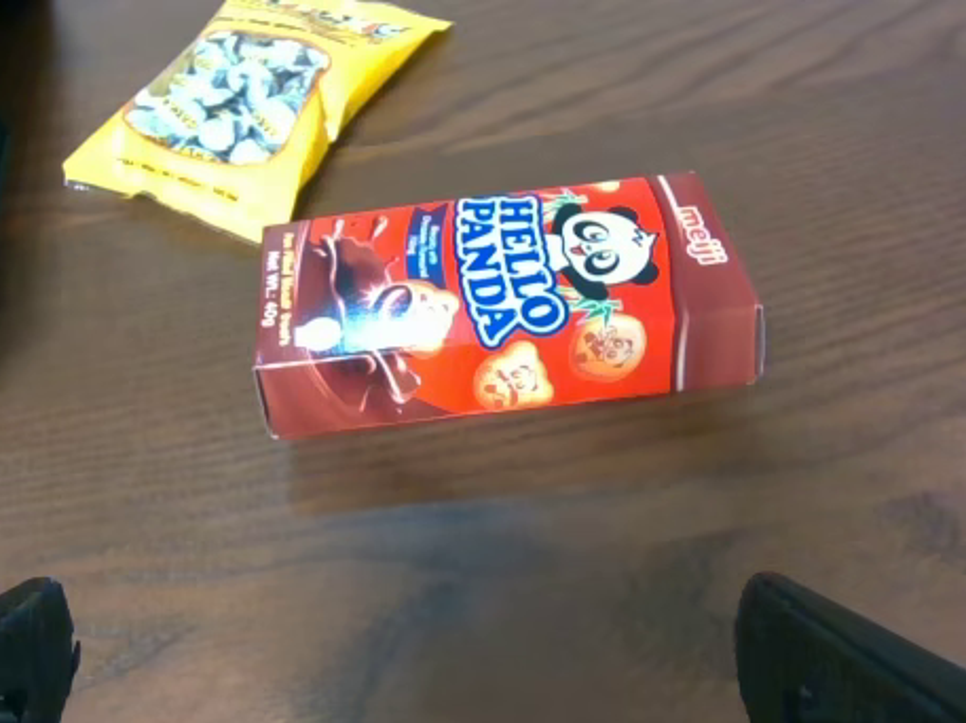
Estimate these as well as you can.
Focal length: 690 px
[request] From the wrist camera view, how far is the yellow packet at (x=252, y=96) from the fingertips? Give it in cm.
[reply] 25.7
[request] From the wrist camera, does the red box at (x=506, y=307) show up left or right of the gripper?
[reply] right
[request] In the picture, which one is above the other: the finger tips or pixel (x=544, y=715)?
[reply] the finger tips
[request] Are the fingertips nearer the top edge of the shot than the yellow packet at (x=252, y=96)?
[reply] no
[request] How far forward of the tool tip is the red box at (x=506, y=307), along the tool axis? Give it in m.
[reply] 0.111
